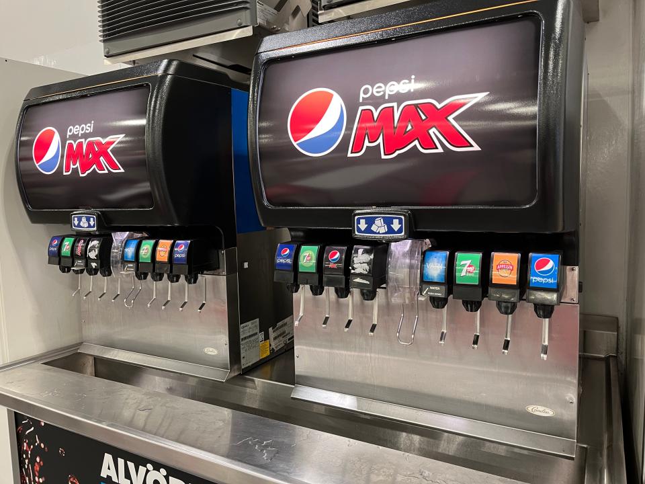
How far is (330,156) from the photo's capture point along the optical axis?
1.10m

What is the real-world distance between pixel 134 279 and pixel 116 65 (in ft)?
3.97

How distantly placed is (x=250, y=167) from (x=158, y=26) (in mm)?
713

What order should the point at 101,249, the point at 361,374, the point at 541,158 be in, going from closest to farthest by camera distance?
1. the point at 541,158
2. the point at 361,374
3. the point at 101,249

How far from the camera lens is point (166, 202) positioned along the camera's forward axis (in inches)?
52.3

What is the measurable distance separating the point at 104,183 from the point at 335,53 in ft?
2.57

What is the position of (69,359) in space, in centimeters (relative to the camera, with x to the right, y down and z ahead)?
(-95, 44, 189)

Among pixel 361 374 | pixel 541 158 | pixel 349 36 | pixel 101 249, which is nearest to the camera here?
pixel 541 158

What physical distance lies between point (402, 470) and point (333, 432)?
15.8 inches

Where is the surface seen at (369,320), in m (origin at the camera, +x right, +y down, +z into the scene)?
(0.12, 0.20, 1.26)

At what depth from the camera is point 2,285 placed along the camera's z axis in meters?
1.76

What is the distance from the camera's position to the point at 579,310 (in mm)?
1049

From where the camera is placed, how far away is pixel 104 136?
142 cm

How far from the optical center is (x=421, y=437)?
126 centimetres

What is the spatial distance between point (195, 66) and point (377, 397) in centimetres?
102

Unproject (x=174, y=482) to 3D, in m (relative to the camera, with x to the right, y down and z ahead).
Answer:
(-0.36, 0.59, 1.23)

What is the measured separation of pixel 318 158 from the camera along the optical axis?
3.64 ft

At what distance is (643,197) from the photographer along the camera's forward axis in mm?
1143

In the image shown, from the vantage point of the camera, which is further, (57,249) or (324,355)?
(57,249)

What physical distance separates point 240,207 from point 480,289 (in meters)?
0.84

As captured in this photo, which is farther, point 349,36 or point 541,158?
point 349,36

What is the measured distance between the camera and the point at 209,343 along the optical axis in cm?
159

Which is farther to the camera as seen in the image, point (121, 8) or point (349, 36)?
point (121, 8)
